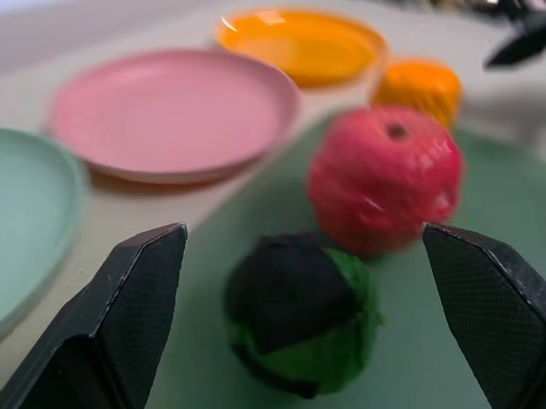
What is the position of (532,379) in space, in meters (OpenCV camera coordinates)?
(0.047, 0.032, 0.060)

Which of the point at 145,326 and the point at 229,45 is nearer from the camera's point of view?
the point at 145,326

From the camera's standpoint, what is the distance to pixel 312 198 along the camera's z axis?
0.174 metres

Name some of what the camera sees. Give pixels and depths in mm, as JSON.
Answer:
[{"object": "ball", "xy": [301, 314], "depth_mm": 109}]

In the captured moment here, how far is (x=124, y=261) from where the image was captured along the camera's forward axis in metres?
0.069

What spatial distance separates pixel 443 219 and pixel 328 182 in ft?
0.189

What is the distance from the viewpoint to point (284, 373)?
114mm

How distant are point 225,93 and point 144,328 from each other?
0.282 meters

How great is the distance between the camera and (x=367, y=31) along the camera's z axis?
17.12 inches

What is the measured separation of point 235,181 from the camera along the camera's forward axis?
23.7 centimetres

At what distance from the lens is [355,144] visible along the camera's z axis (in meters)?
0.155

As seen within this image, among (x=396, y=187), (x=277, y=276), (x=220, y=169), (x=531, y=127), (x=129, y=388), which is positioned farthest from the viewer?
(x=531, y=127)

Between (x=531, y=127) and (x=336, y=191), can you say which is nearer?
(x=336, y=191)

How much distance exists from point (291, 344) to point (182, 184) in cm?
15.6

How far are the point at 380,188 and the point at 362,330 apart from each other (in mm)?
65

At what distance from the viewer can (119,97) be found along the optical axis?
297 millimetres

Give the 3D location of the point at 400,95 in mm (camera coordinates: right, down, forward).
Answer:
(89, -77, 235)

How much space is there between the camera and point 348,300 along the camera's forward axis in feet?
0.364
